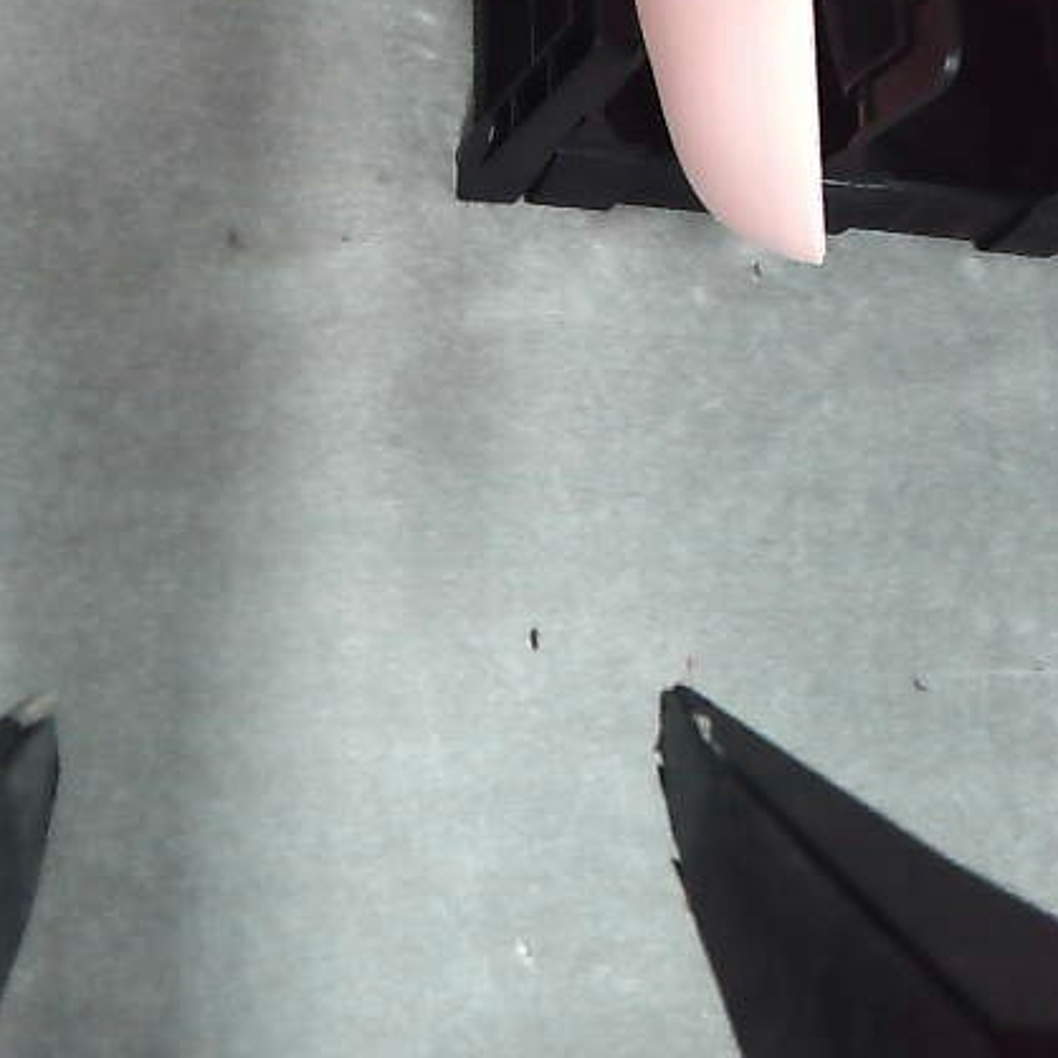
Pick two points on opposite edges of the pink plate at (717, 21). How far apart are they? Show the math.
Physical size ≈ 2.8 cm
Edges: (648, 58), (815, 47)
Apparent size = √((815 - 648)² + (58 - 47)²) = 167 px
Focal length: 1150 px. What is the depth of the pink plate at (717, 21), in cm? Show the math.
Distance = focal length × physical size / apparent size = 1150 × 2.8 / 167 = 19.3 cm
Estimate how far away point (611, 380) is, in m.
0.302
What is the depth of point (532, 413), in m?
0.295
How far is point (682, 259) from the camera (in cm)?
31.4
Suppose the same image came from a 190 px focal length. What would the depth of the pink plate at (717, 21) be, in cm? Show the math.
Distance = focal length × physical size / apparent size = 190 × 2.8 / 167 = 3.2 cm
